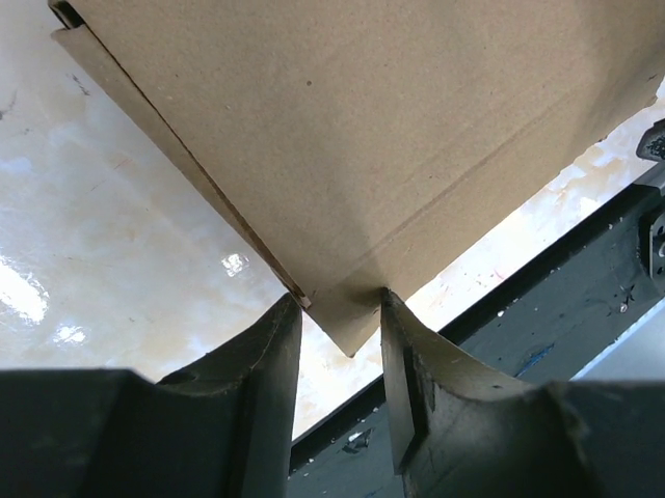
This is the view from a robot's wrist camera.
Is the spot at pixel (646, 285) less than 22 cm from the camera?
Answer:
Nope
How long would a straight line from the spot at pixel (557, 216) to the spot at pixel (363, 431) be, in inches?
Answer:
7.0 in
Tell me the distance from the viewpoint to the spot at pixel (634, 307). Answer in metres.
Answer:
0.321 m
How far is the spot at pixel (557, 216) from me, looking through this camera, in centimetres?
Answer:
25.0 cm
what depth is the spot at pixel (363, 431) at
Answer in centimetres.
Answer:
24.6 cm
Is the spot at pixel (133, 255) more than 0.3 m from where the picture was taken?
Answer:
Nope
